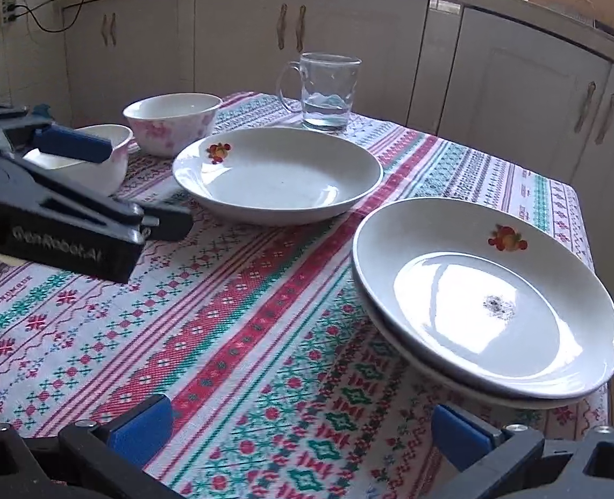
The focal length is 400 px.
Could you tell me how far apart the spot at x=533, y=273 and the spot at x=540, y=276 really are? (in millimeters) 6 mm
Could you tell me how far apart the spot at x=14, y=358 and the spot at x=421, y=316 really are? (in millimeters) 255 mm
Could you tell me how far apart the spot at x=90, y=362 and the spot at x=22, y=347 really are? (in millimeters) 54 mm
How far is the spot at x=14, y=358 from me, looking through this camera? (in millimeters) 189 mm
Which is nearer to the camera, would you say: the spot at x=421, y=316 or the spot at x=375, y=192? The spot at x=421, y=316
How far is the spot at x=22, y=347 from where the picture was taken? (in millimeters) 196 mm
